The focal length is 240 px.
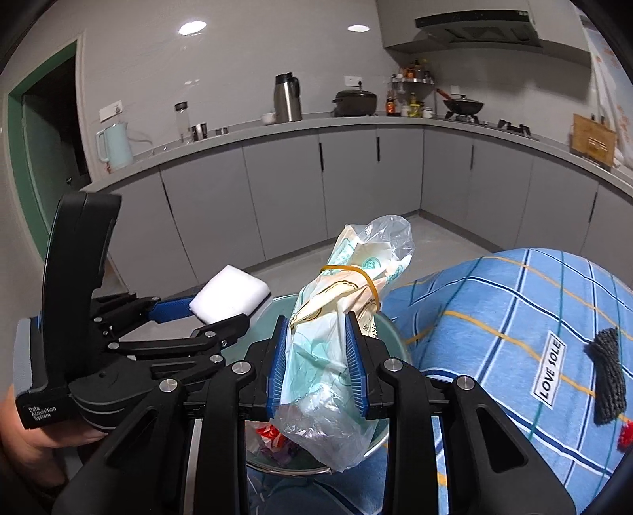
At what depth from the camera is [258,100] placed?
54.39 inches

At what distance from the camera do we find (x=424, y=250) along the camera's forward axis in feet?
4.66

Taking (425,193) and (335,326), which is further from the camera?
(425,193)

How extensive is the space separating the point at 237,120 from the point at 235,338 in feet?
5.39

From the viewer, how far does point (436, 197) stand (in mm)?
1565

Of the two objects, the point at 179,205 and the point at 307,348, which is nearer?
the point at 307,348

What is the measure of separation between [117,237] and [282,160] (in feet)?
2.91

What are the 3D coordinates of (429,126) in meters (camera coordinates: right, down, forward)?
(0.799, -0.919, 1.362)

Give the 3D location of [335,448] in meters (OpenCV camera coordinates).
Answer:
(0.010, 0.087, 0.088)

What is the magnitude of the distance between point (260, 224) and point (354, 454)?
3.948ft

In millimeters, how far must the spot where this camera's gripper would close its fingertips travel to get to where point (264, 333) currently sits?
203

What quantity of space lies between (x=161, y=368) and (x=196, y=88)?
1.70m

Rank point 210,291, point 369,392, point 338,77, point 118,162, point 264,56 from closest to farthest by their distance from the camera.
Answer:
point 369,392 → point 210,291 → point 118,162 → point 264,56 → point 338,77

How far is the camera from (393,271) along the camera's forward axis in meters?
0.14

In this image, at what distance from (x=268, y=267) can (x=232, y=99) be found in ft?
3.75

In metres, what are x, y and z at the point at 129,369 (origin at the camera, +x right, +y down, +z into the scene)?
(-0.085, 0.051, 0.080)

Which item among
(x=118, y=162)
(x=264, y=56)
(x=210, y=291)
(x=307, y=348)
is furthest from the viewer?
(x=264, y=56)

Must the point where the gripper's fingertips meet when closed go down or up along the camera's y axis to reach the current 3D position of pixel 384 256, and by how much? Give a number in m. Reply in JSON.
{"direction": "up", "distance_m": 0.038}

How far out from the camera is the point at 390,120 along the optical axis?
1.25 meters

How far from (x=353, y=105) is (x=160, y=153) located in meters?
1.20

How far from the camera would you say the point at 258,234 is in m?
1.25

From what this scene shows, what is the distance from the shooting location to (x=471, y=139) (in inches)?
44.09

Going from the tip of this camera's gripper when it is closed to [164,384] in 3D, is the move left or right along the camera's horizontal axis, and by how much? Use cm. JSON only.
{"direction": "left", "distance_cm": 5.0}

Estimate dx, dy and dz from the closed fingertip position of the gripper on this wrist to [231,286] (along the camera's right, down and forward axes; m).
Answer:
(-0.069, -0.014, 0.066)

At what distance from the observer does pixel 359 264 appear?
0.14 m

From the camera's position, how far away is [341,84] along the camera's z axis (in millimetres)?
1559

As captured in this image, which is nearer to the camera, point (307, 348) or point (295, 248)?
point (307, 348)
